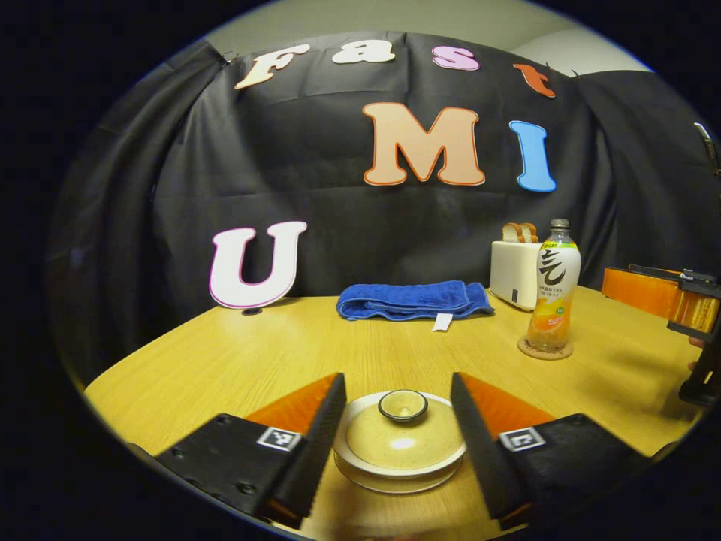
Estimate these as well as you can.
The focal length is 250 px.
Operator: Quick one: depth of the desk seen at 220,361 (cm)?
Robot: roughly 28.8 cm
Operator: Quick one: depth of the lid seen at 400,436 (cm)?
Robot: roughly 9.1 cm
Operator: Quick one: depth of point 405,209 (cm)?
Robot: roughly 63.3 cm
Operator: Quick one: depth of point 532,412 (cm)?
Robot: roughly 6.7 cm
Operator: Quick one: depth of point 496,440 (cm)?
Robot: roughly 5.4 cm
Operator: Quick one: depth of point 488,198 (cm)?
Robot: roughly 59.5 cm
